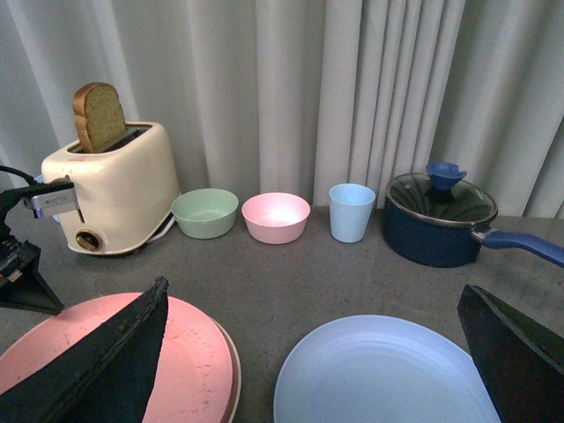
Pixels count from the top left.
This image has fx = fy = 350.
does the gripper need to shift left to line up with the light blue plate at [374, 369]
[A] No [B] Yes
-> [A]
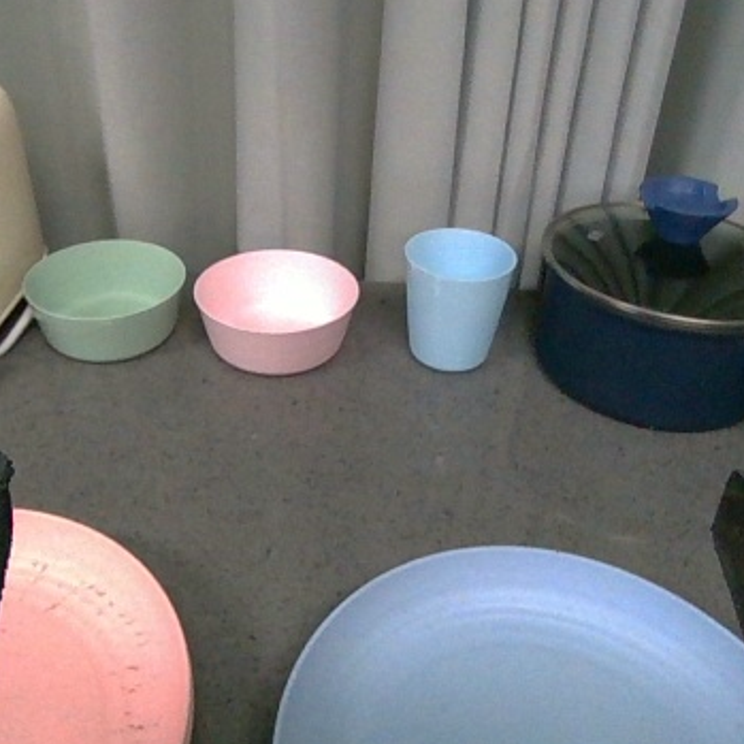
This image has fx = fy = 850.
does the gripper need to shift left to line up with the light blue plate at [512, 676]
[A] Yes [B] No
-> [B]
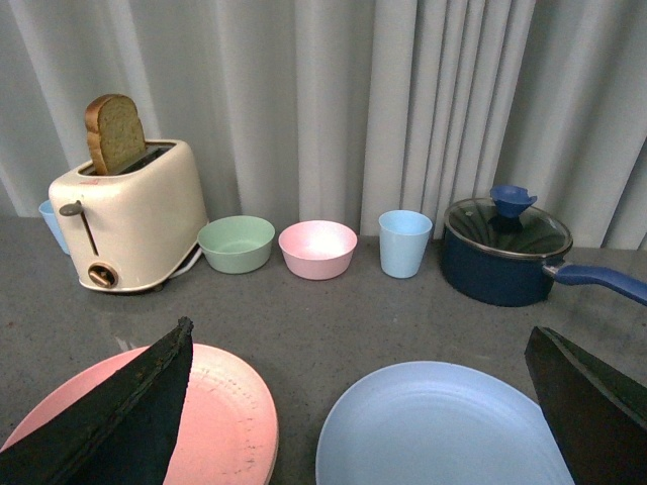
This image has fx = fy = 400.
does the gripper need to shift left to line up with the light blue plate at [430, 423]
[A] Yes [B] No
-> [B]
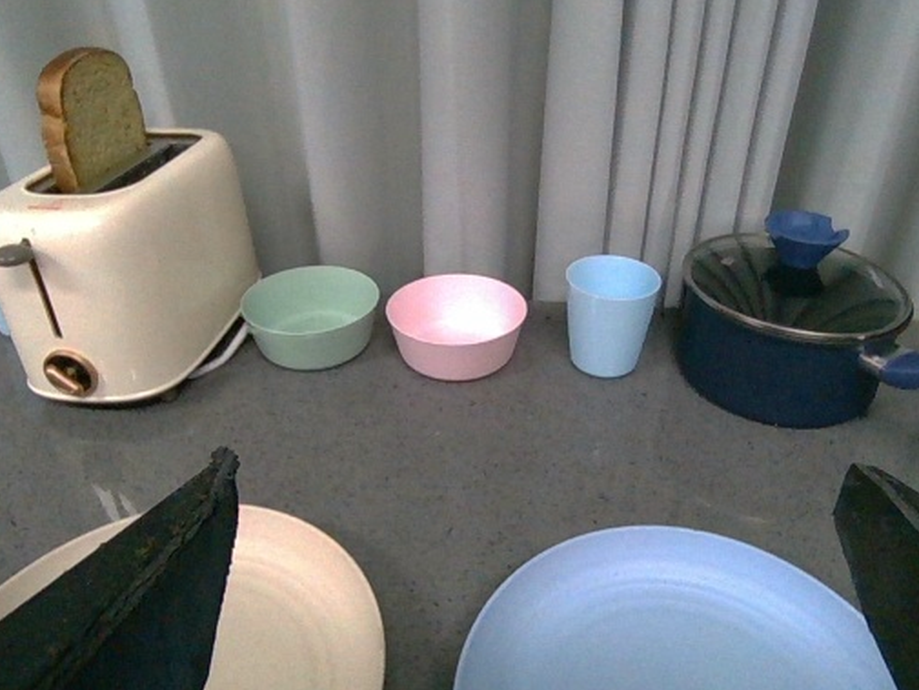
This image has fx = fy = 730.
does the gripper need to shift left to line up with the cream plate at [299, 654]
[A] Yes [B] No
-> [A]
